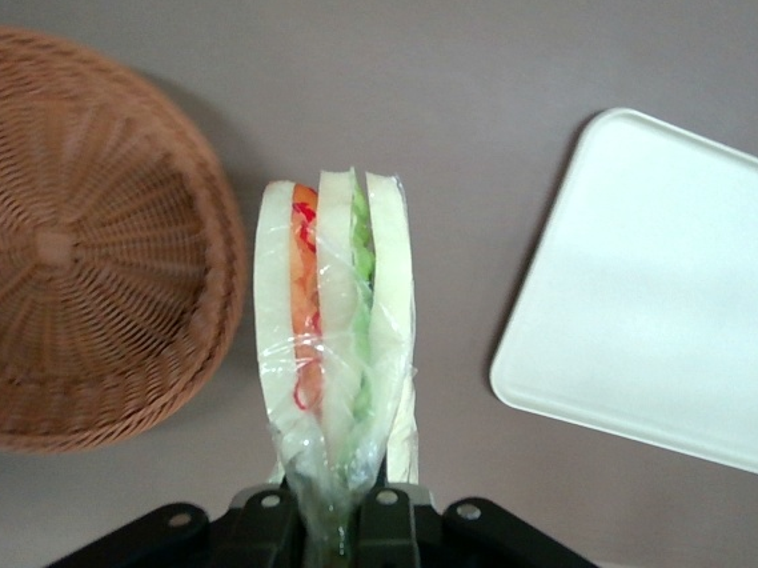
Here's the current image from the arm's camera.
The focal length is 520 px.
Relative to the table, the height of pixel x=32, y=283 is 1.5 cm.
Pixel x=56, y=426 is 4.6 cm above the table.
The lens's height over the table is 41.1 cm.
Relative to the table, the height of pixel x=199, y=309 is 2.8 cm.
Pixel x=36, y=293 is 1.5 cm above the table.
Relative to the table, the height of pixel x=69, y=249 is 1.6 cm.
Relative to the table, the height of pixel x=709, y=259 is 0.0 cm.
